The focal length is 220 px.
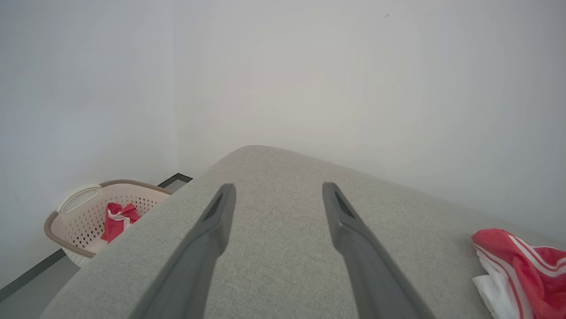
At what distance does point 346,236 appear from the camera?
0.241 ft

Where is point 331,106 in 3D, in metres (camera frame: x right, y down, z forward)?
(0.137, -0.133, 0.599)

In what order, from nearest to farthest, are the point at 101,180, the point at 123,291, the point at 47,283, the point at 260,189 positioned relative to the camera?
the point at 123,291
the point at 260,189
the point at 47,283
the point at 101,180

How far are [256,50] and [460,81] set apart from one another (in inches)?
20.35

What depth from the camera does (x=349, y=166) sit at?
25.70 inches

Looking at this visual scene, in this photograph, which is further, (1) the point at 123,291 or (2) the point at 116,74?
(2) the point at 116,74

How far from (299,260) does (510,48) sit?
632 millimetres

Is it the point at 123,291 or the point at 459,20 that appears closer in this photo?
the point at 123,291

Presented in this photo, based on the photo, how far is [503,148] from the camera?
1.736 ft

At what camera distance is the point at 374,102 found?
56.4 cm

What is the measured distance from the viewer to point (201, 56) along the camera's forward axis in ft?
2.164

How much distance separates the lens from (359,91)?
1.846 ft

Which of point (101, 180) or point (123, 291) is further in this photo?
point (101, 180)

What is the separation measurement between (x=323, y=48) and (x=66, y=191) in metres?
0.735

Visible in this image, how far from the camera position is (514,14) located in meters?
0.417

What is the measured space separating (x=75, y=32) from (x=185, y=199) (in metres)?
0.459

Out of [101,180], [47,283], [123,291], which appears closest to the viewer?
[123,291]

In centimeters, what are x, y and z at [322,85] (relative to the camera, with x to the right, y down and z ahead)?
(11.0, -18.6, 58.3)

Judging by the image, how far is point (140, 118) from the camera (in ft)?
2.192

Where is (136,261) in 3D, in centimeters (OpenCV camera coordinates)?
(-16.3, 12.1, 23.7)

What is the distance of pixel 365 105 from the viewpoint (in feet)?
1.881

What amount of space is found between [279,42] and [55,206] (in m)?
0.689

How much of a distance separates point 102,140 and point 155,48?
1.000 ft
